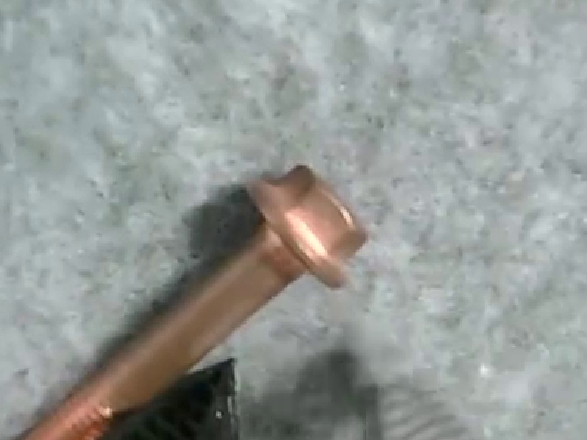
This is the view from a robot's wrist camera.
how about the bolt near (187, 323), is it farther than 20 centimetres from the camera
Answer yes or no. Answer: no
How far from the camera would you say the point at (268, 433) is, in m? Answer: 0.122 metres
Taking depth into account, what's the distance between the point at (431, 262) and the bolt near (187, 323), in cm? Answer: 4.4 centimetres
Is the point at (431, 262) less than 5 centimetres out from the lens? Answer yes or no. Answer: no
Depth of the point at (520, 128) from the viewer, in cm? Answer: 11.1 centimetres
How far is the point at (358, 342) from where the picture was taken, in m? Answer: 0.120 metres
